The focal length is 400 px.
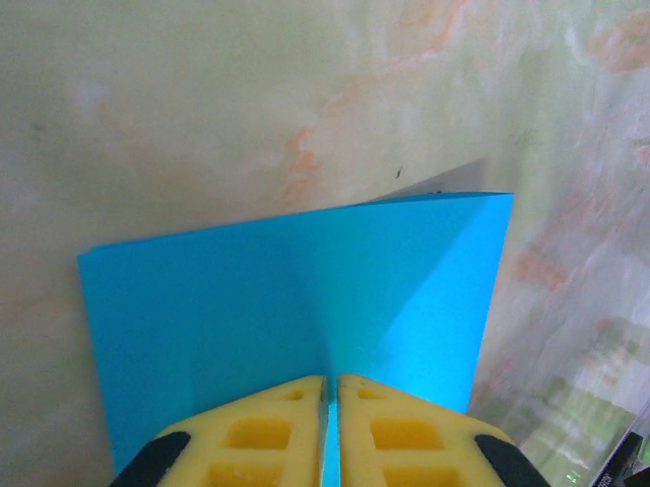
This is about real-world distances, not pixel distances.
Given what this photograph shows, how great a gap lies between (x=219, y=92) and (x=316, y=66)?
0.063 feet

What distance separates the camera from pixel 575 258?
17.6 cm

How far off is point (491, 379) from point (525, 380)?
0.04m

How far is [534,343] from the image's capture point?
0.17 metres

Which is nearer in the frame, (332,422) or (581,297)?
(332,422)

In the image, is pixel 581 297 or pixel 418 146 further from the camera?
pixel 581 297

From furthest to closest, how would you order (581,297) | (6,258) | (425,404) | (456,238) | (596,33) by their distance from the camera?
1. (581,297)
2. (596,33)
3. (456,238)
4. (425,404)
5. (6,258)

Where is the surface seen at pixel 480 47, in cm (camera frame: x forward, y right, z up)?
(9.8, 3.8, 4.8)

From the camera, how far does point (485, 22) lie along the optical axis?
0.10 metres

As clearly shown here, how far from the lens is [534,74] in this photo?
116mm

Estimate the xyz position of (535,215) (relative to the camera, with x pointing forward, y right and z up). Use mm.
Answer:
(140, 75, 10)

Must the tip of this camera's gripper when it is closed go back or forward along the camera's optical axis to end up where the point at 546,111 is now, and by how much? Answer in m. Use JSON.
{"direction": "forward", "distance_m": 0.031}

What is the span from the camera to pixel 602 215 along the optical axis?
18.5cm

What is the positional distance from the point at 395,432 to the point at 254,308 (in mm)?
34

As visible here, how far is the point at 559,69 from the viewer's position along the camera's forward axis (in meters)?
0.12

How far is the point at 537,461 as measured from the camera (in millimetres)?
224

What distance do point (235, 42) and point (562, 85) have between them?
0.378 feet

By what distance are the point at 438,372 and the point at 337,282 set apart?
5.3 cm

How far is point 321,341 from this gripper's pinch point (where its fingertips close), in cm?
1.3

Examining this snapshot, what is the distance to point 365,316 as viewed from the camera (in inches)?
3.62

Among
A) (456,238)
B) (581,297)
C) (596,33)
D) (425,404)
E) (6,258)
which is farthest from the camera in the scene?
(581,297)

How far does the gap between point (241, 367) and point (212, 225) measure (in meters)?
0.03

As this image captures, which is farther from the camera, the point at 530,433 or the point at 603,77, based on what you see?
the point at 530,433

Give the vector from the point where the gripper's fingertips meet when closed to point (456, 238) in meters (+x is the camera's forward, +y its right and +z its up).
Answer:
(0.006, 0.032, 0.031)

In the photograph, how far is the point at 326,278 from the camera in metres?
0.08

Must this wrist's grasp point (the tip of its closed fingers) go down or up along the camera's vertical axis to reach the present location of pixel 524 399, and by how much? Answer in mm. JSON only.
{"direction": "down", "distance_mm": 42}

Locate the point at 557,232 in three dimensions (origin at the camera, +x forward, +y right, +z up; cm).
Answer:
(15.6, 9.2, 0.4)
